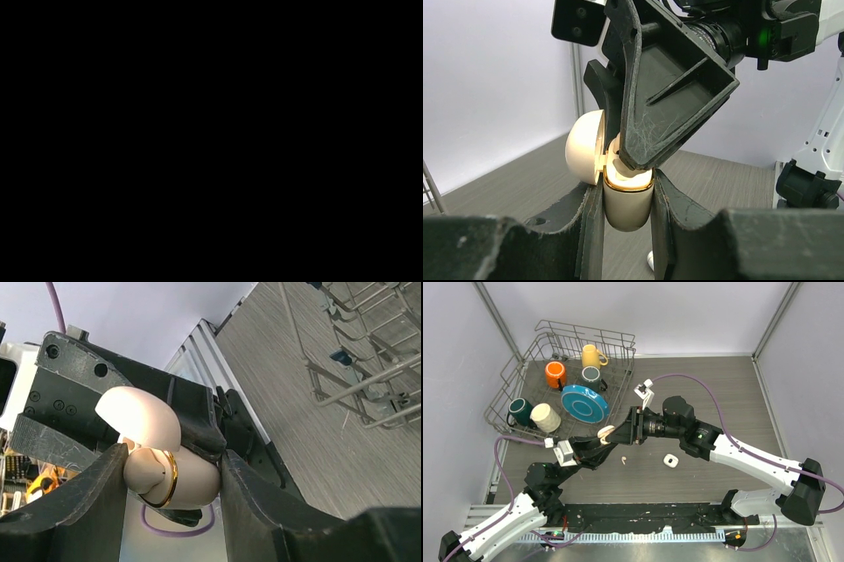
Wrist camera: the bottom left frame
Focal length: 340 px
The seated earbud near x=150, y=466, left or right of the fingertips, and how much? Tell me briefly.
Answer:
From here, 0.8cm left.
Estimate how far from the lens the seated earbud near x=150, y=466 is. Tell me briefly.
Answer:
Looks like 12.4cm.
